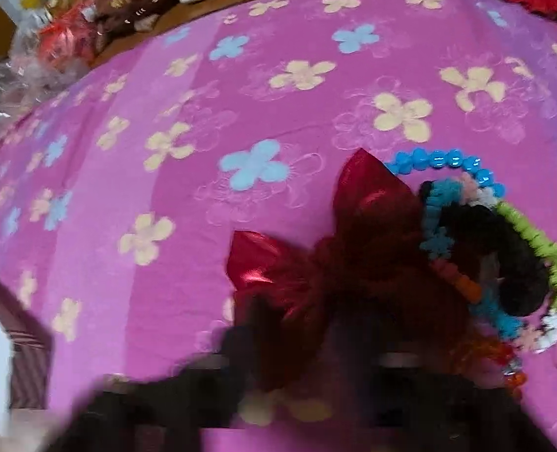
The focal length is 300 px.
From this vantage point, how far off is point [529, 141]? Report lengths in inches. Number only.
4.9
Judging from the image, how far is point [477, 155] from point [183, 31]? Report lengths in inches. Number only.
13.4
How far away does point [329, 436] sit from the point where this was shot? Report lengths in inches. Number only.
4.2
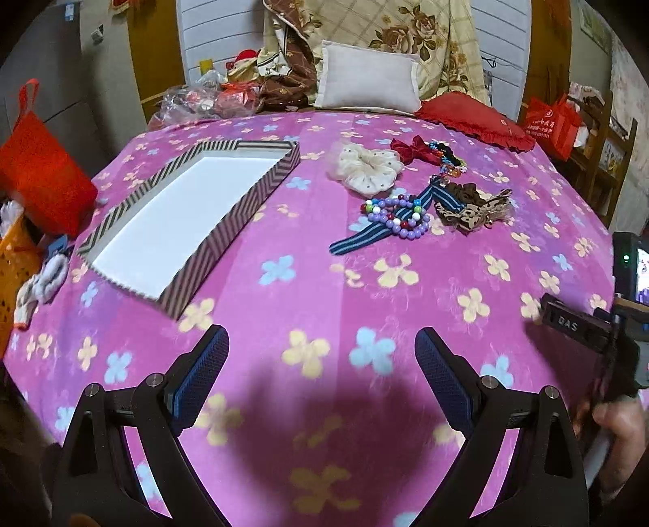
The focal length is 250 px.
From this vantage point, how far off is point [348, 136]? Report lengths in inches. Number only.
19.2
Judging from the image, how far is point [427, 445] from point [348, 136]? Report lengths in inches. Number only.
21.3
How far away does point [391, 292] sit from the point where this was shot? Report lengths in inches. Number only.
8.8
